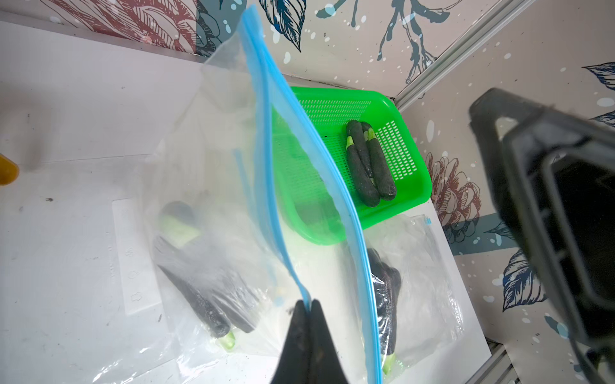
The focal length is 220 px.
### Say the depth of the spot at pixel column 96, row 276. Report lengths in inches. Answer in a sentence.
The spot at pixel column 96, row 276 sits 10.3 inches from the camera.

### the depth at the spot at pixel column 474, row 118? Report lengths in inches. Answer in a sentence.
The spot at pixel column 474, row 118 appears at a camera distance of 4.7 inches.

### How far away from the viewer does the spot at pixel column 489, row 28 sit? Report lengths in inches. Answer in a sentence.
The distance from the camera to the spot at pixel column 489, row 28 comes out to 21.6 inches.

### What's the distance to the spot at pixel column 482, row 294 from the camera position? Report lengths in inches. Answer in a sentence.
Looking through the camera, the spot at pixel column 482, row 294 is about 23.3 inches away.

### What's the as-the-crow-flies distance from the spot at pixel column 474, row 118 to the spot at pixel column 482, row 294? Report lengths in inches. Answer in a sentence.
Measured point to point, the spot at pixel column 474, row 118 and the spot at pixel column 482, row 294 are 27.0 inches apart.

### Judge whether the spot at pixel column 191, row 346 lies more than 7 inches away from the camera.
Yes.

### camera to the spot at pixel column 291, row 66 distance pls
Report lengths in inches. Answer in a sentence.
From the look of it, the spot at pixel column 291, row 66 is 21.8 inches from the camera.

